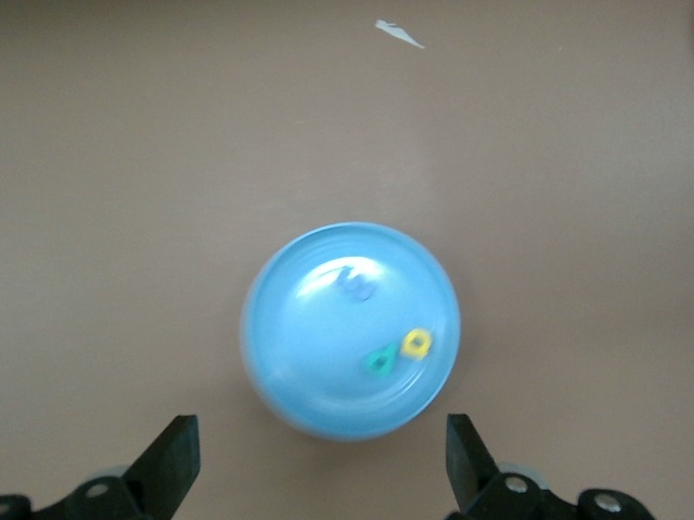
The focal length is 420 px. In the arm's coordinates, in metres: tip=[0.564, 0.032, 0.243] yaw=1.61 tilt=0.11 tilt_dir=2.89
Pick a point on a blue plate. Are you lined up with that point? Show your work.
Blue plate: pixel (315, 358)
Going straight down, the gripper lands at: (332, 333)
Error right in the image ≈ -0.018 m
Error up in the image ≈ -0.022 m
Image right, in the arm's axes = (cos(yaw), sin(yaw)) = (cos(1.61), sin(1.61)) = (-0.039, 0.999)
Image up, in the arm's axes = (-sin(yaw), cos(yaw)) = (-0.999, -0.039)
Move = error right × image right + error up × image up = -0.018 × (-0.039, 0.999) + (-0.022) × (-0.999, -0.039) = (0.023, -0.017) m
Target = tip + move = (0.564, 0.032) + (0.023, -0.017) = (0.587, 0.015) m
Distance to move = √(0.023² + (-0.017)²) = 0.029 m
Lined up (within 0.02 m)? 0.029 ≥ 0.02, so no
